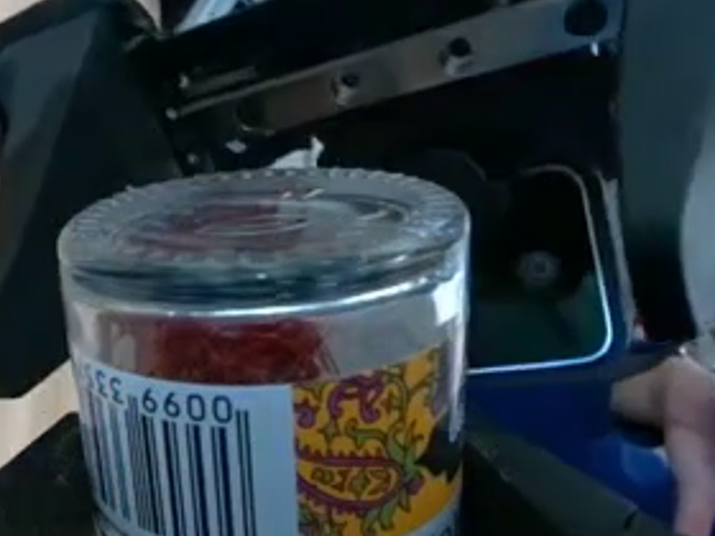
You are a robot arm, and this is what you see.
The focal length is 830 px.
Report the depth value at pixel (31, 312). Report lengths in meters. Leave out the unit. 0.11
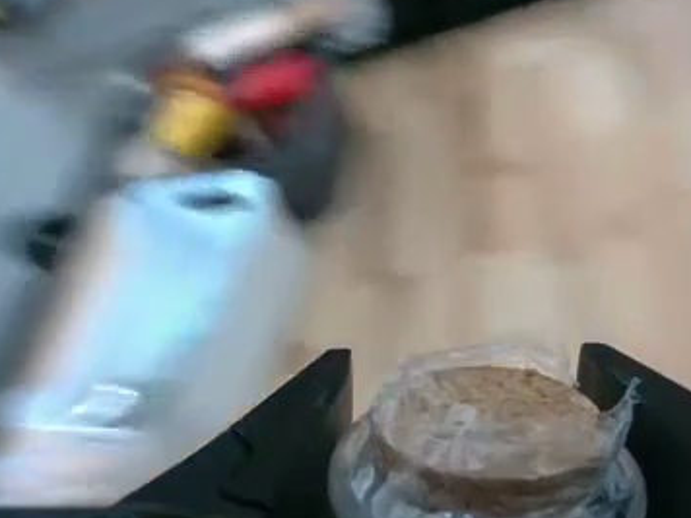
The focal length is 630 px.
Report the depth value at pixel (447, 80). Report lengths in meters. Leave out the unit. 0.56
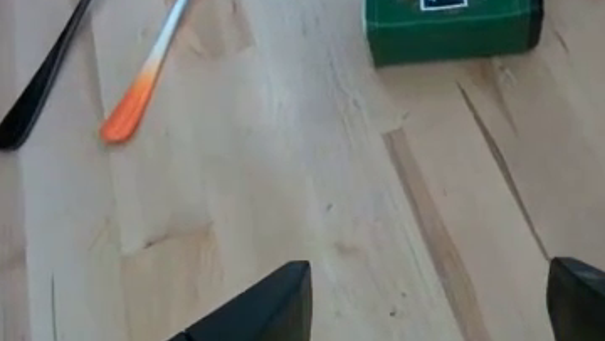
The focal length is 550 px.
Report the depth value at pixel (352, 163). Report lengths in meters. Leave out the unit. 0.25
